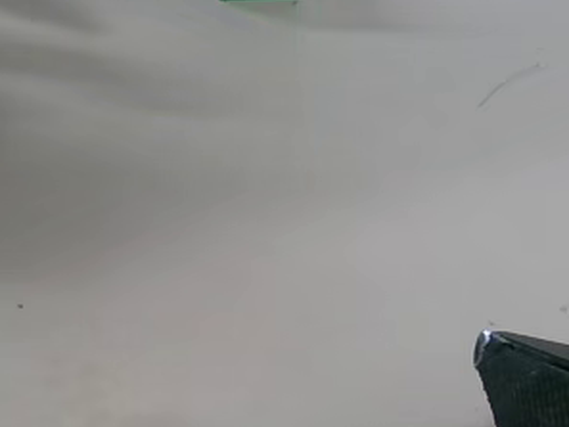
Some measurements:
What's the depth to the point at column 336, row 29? 28.4 cm.
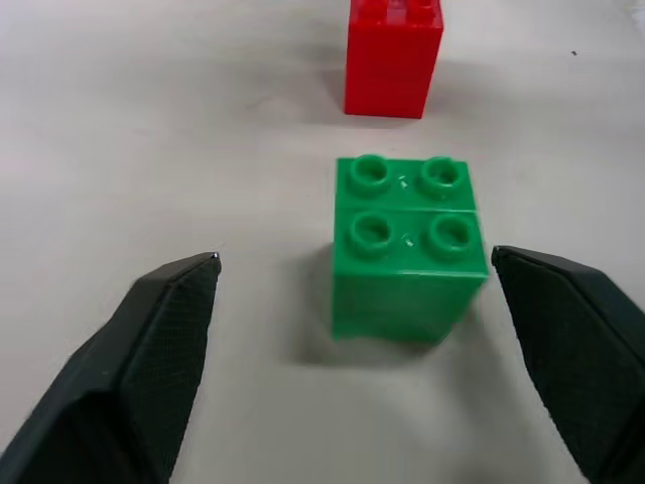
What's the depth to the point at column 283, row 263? 12.0 cm.
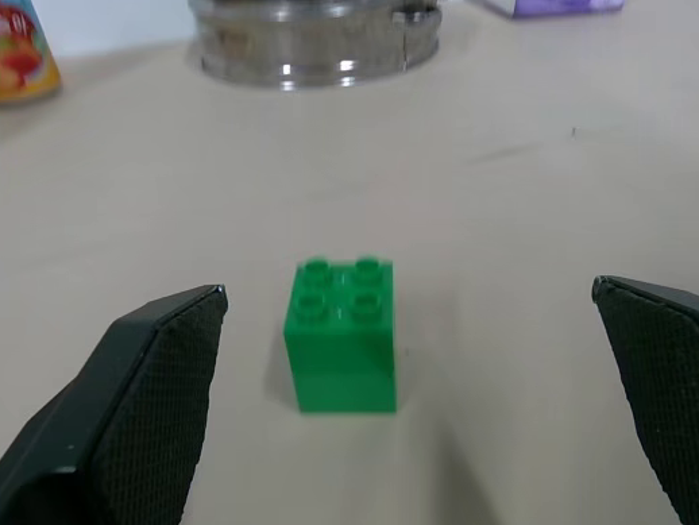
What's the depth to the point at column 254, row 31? 43.1 cm.
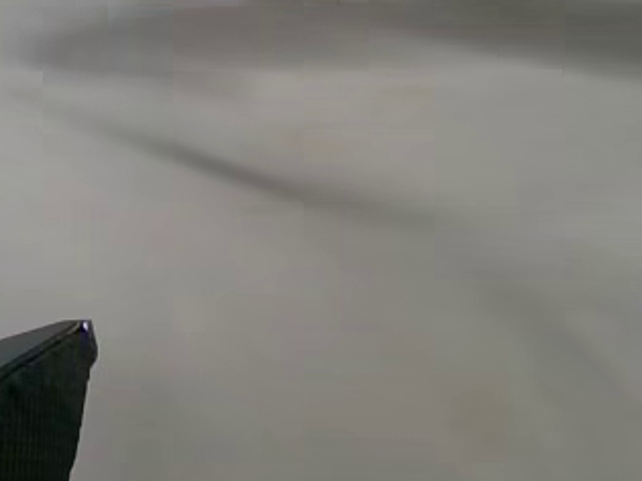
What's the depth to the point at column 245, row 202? 22.6 cm.
